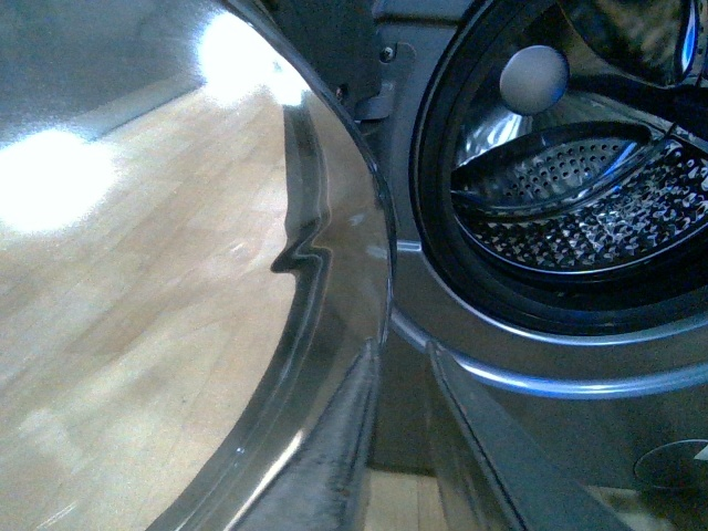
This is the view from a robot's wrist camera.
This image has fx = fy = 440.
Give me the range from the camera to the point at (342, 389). 8.2 cm.
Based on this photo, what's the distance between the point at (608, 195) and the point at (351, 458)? 85.0 cm.
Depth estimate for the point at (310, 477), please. 6.2 cm.
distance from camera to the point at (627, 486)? 57.0 cm.
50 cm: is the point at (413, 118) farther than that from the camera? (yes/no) No.
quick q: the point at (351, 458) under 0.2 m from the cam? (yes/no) Yes.
